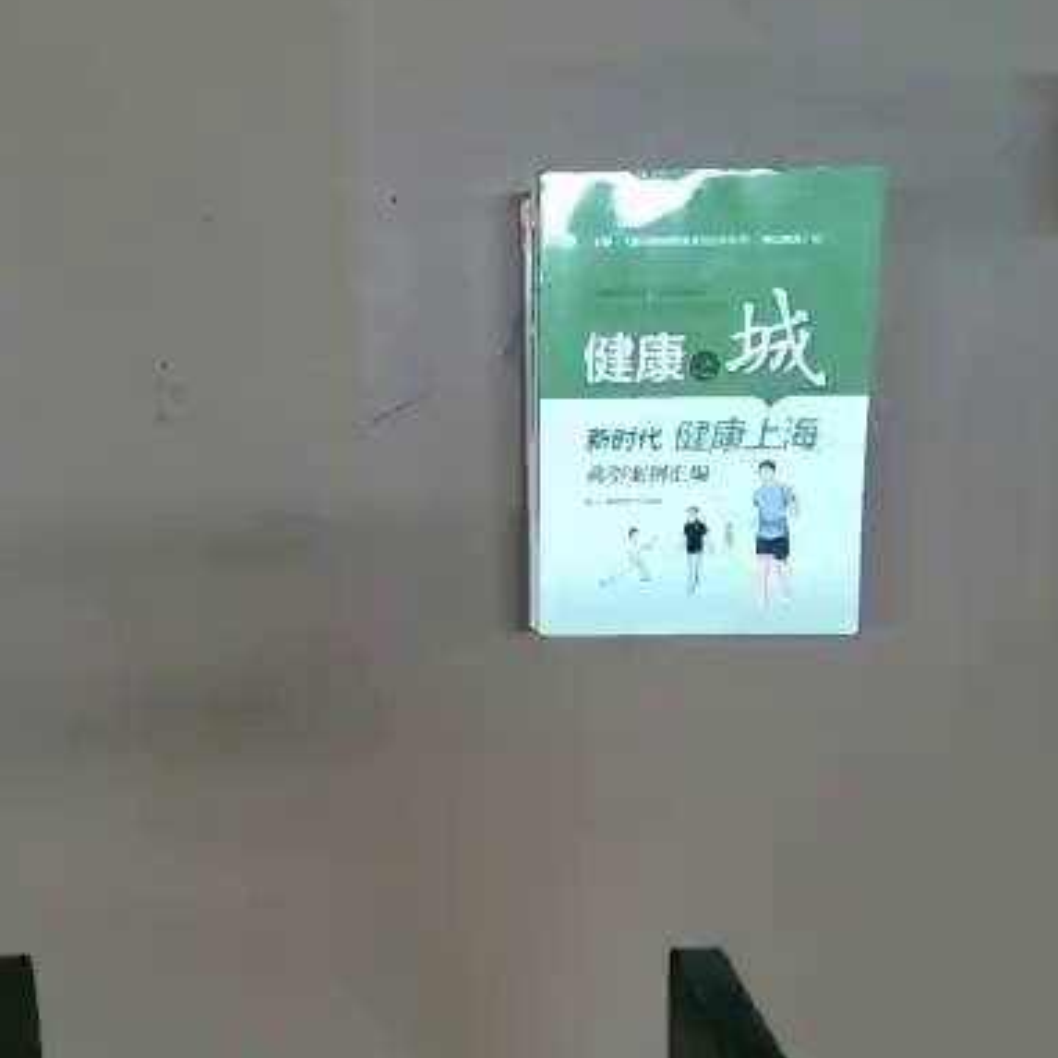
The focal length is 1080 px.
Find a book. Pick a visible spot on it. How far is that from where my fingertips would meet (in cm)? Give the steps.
Where the fingertips would meet: pixel (363, 956), depth ≈ 15.6 cm
Book: pixel (699, 325), depth ≈ 55.1 cm
Forward = object depth − fingertip depth = 55.1 − 15.6 = 39.5 cm
Right of the fingertips ≈ 15.1 cm
Down from the fingertips ≈ -18.6 cm
Straight-line distance = √(forward² + right² + down²) = √(39.5² + 15.1² + (-18.6)²) = 46.2 cm
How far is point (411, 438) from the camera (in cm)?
60.7
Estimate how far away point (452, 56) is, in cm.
56.8
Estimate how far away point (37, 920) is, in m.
0.670
